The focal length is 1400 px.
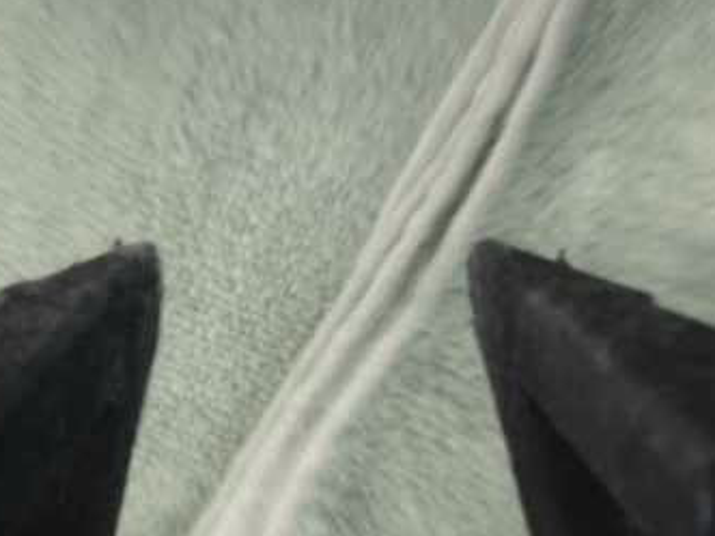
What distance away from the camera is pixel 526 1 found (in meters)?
0.209

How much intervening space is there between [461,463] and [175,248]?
0.186 ft

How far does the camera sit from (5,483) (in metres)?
0.097

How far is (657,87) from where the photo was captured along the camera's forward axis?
21.0 centimetres

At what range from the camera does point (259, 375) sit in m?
0.222

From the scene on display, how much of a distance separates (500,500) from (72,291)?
0.114 m

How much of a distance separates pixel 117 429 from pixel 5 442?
0.137ft

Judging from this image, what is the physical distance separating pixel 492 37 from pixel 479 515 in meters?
0.075

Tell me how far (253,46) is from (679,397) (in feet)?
0.421

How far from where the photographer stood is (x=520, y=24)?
0.209 metres

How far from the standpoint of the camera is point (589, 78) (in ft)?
0.691

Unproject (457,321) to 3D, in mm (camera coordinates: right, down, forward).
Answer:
(16, 8, 219)

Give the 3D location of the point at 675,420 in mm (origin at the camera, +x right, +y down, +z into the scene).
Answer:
(22, 11, 101)

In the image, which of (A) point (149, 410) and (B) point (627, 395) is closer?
(B) point (627, 395)

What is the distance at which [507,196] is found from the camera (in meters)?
0.215

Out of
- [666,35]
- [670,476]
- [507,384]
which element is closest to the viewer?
[670,476]

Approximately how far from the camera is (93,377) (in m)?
0.124

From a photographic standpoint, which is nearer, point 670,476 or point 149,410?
point 670,476

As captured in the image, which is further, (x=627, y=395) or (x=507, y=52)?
(x=507, y=52)

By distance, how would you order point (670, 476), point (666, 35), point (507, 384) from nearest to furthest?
point (670, 476) < point (507, 384) < point (666, 35)

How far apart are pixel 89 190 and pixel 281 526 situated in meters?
0.062

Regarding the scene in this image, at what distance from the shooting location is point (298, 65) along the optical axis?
0.711 feet

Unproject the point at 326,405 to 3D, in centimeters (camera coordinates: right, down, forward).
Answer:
(-0.5, 2.2, 22.1)
